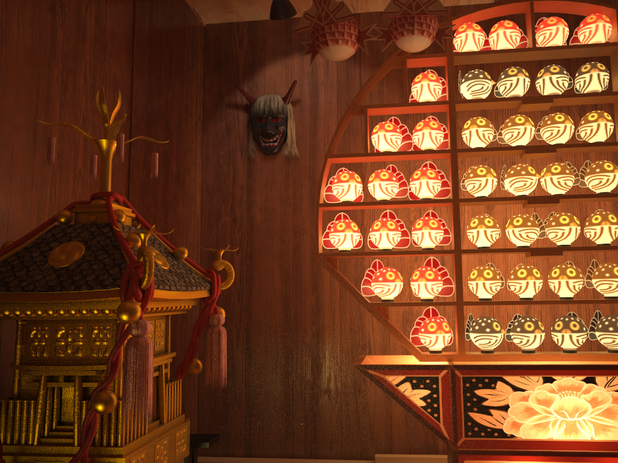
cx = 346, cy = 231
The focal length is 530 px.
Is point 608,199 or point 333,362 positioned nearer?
point 608,199

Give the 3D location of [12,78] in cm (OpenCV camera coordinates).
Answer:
(-100, -46, 160)

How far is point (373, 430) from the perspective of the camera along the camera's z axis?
9.29ft

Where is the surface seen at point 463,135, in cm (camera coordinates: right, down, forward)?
(52, -43, 237)

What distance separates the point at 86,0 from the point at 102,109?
29.3 inches

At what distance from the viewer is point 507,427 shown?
80.8 inches

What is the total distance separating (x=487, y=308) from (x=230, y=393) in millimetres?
1480

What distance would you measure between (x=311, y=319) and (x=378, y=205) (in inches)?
35.5

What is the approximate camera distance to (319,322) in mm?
2933

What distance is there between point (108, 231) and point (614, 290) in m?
1.91

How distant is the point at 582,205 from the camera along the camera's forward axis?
2.84 m

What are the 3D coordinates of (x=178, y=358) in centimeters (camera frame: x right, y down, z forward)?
(-86, 65, 273)

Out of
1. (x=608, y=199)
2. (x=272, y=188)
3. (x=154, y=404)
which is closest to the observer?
(x=154, y=404)

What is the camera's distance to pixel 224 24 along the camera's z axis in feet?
10.5

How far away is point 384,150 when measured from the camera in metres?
2.40

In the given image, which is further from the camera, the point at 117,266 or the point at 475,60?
the point at 475,60

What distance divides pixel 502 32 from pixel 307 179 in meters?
1.27

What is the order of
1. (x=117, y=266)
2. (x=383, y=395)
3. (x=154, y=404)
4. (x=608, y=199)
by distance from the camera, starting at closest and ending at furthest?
1. (x=117, y=266)
2. (x=154, y=404)
3. (x=608, y=199)
4. (x=383, y=395)

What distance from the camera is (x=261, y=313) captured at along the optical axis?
297 centimetres

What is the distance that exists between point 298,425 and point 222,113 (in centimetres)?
183

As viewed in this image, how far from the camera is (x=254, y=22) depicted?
318cm

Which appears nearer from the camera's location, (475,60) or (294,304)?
(475,60)

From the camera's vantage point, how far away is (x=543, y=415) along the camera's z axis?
2042 millimetres
